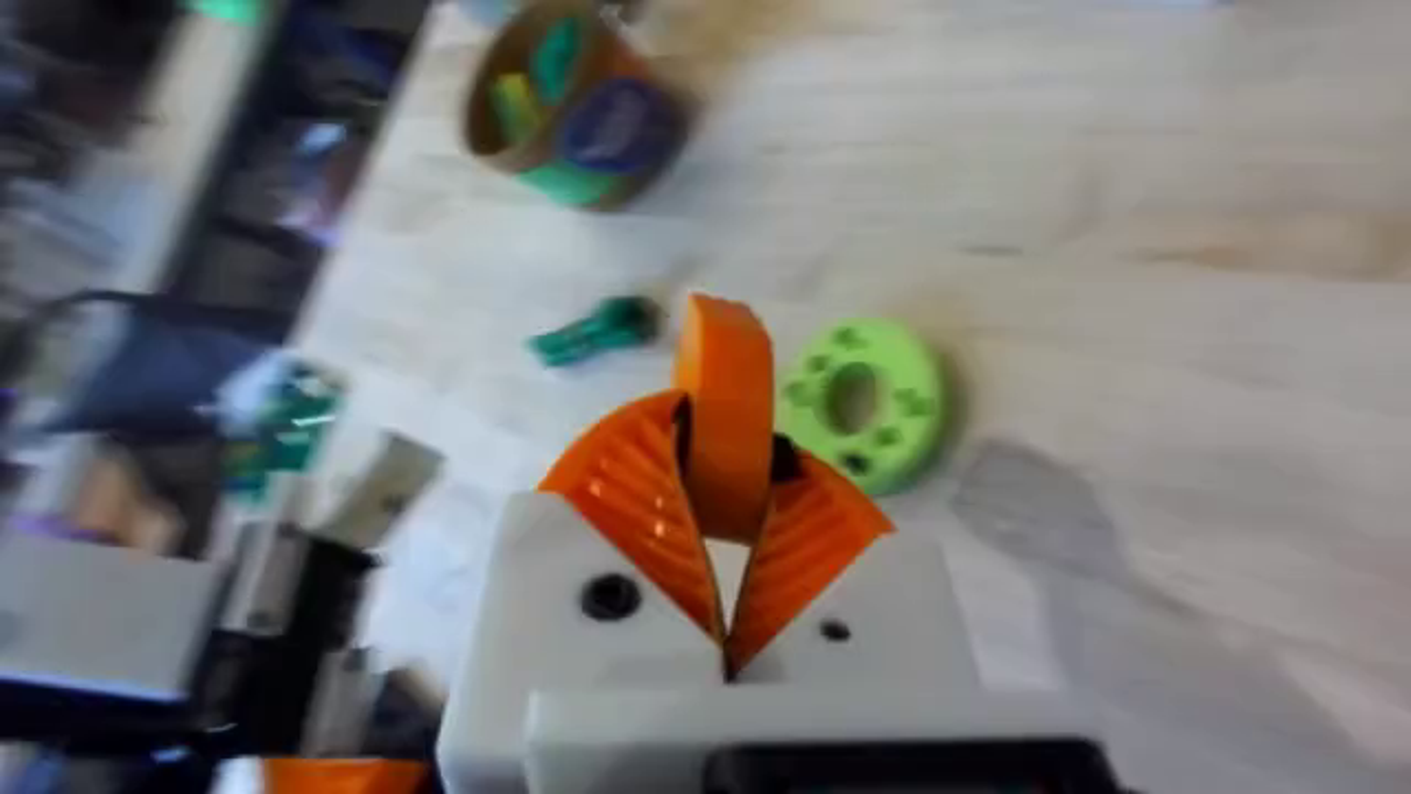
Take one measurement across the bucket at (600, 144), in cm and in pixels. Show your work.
True size ≈ 11.6 cm
Opposite edges: (508, 173), (631, 50)
Apparent size = √((631 − 508)² + (173 − 50)²) = 174 px
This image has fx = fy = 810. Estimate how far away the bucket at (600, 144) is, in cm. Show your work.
Depth = focal length × true size / apparent size = 810 × 11.6 / 174 = 54.0 cm
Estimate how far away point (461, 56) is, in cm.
86.5
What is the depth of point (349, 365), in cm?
78.9
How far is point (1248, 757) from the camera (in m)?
0.26
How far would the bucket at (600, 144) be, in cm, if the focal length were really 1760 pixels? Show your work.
Depth = focal length × true size / apparent size = 1760 × 11.6 / 174 = 117.3 cm
